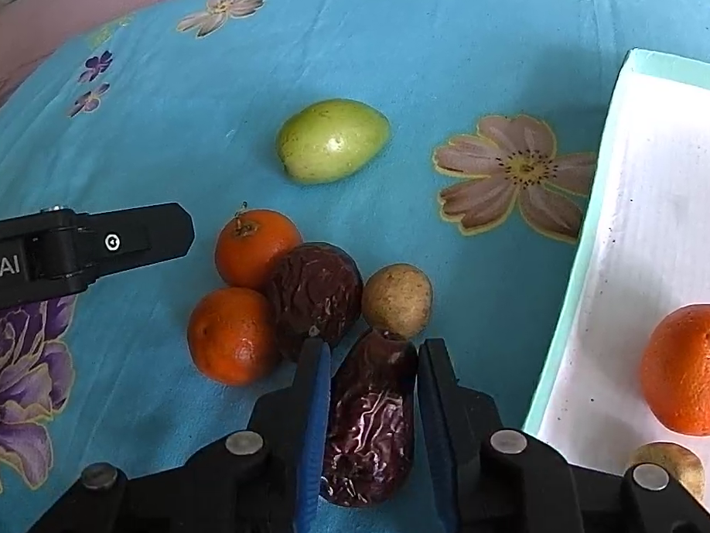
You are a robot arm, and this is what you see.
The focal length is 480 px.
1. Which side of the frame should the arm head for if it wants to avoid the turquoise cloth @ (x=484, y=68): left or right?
left
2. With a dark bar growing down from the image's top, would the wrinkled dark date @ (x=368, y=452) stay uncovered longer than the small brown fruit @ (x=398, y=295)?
yes
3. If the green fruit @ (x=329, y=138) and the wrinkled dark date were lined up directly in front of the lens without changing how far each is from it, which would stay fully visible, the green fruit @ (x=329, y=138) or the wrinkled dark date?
the wrinkled dark date
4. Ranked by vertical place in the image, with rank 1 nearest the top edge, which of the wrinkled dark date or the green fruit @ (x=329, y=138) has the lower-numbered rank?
the green fruit
